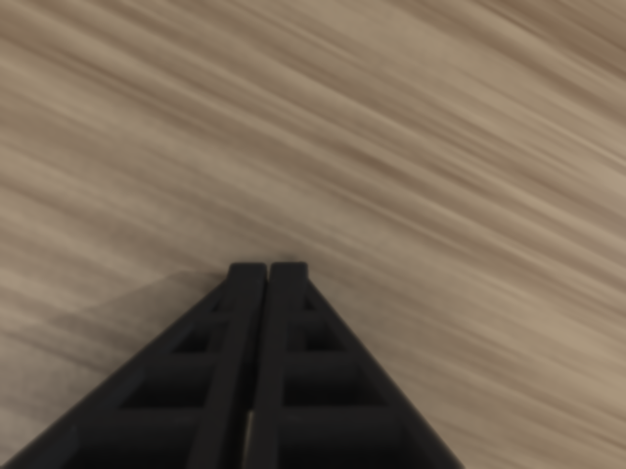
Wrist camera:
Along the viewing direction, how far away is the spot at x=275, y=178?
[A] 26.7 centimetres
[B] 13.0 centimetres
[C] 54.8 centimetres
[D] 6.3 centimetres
[B] 13.0 centimetres
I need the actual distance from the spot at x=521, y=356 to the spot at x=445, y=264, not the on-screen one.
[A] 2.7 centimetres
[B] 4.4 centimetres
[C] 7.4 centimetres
[A] 2.7 centimetres
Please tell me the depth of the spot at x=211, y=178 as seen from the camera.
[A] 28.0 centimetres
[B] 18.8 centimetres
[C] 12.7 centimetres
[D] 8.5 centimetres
[C] 12.7 centimetres
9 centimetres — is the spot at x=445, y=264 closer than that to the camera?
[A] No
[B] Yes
[A] No
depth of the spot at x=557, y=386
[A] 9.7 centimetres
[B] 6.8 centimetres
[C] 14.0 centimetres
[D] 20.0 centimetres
[C] 14.0 centimetres
